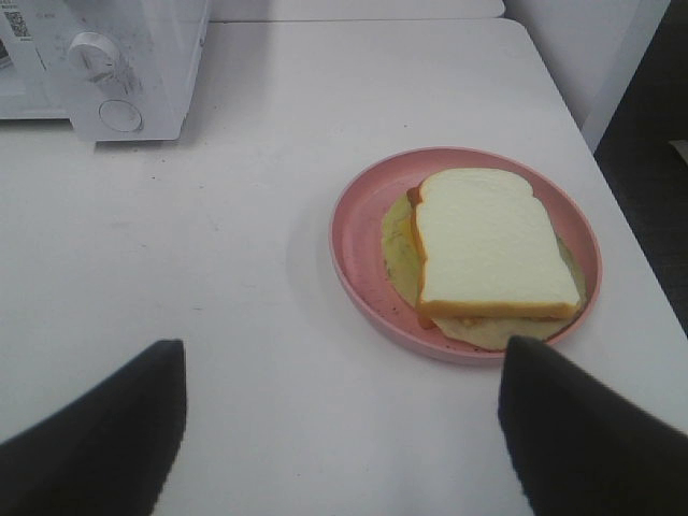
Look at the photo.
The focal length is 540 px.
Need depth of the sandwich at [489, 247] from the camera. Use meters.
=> 0.380 m
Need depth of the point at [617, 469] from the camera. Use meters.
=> 0.077 m
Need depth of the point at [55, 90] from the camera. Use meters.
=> 0.462 m
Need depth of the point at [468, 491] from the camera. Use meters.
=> 0.322 m
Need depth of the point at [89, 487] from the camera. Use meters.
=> 0.076 m
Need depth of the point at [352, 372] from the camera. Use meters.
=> 0.371 m
